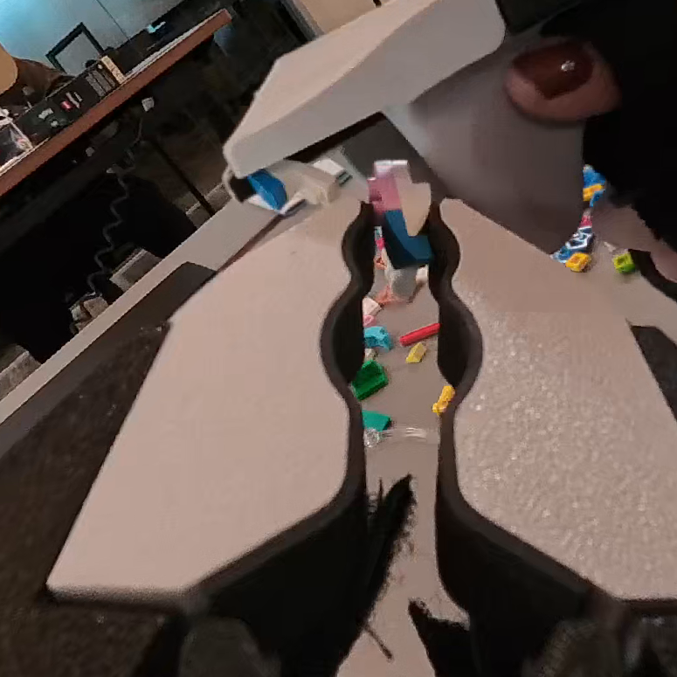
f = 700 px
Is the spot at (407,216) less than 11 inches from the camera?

Yes

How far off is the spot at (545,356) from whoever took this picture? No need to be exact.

About 4 inches from the camera.

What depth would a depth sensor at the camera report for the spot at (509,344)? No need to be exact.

4 inches from the camera.

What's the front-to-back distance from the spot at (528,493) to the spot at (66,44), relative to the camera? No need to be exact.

The spot at (66,44) is farther by 102 inches.

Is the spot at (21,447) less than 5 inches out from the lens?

Yes

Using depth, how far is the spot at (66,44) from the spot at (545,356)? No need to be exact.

Roughly 118 inches in a straight line.

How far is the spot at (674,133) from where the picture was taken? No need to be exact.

Approximately 5 inches.

